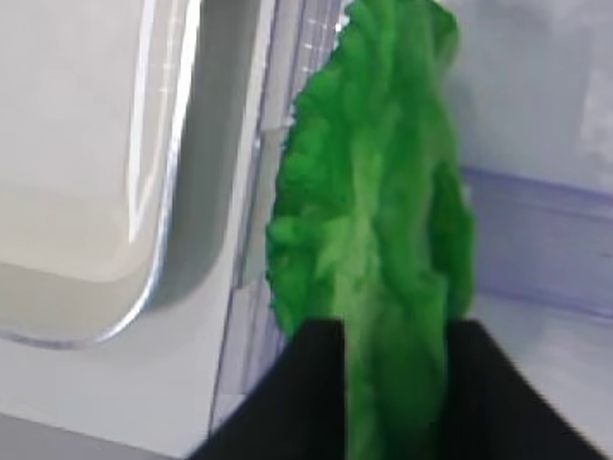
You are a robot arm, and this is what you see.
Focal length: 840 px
Query: Measure the point at <567, 436> to the point at <403, 255>, straight line. Answer in cm.
Result: 3.3 cm
Query: what's the real distance the point at <532, 57> to the point at <581, 193>
Answer in cm.
Result: 3.8 cm
Query: I want to know how far the point at <567, 436> is from the camera. Answer in cm.
Result: 8.5 cm
